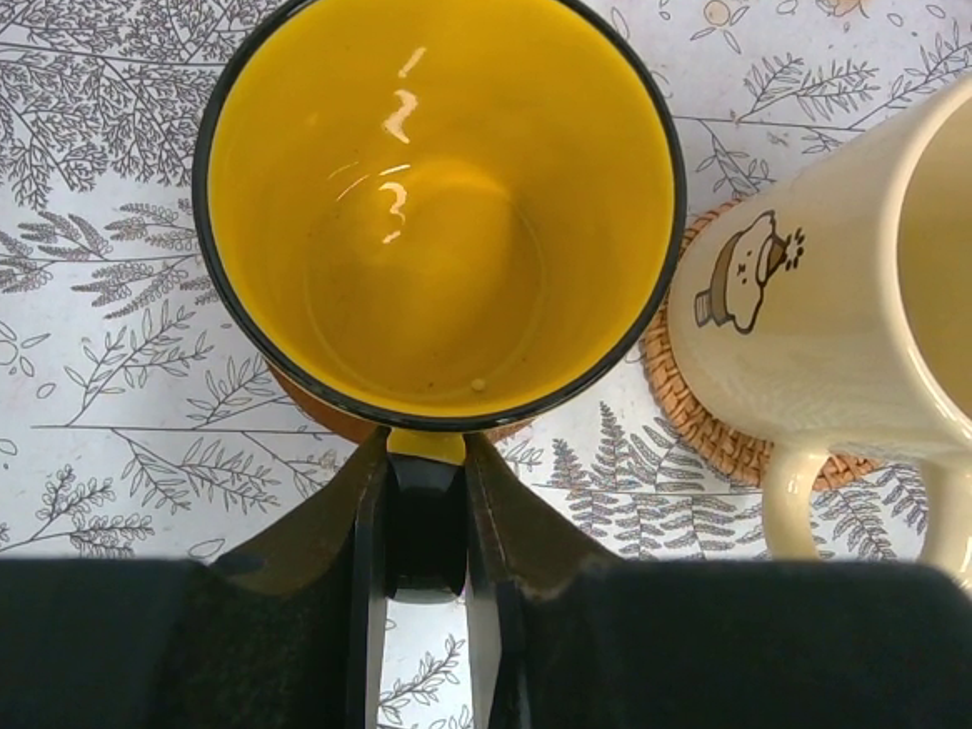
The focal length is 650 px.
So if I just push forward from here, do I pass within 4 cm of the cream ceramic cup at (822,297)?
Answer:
no
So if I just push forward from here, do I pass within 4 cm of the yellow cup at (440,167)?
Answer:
yes
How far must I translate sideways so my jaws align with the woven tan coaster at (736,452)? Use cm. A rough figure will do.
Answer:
10 cm right
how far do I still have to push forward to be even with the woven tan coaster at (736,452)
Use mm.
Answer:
28 mm
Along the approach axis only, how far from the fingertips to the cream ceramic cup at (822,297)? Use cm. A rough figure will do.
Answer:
1 cm
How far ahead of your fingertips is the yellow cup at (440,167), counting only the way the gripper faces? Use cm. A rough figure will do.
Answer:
7 cm
